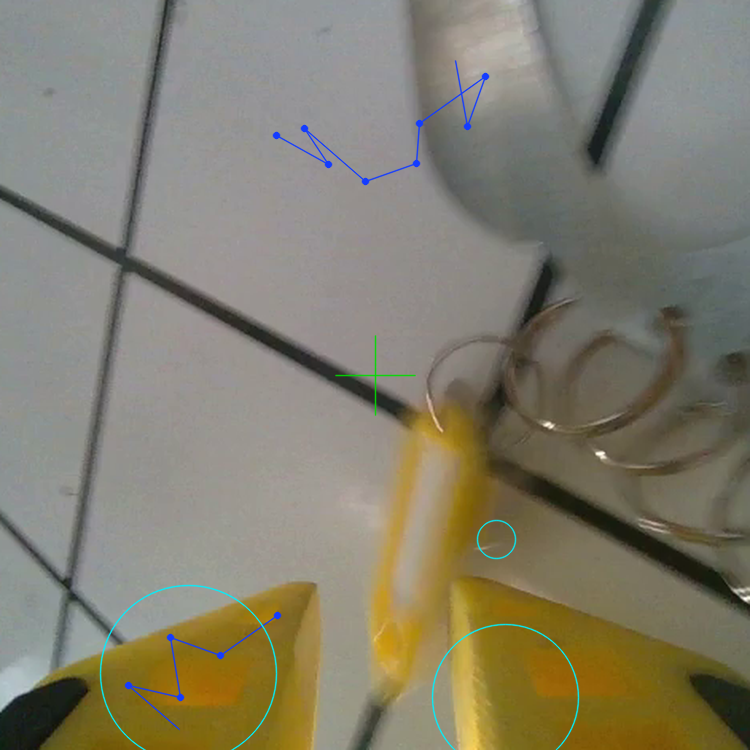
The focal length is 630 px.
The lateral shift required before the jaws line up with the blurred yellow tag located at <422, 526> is 0.3 inches to the right.
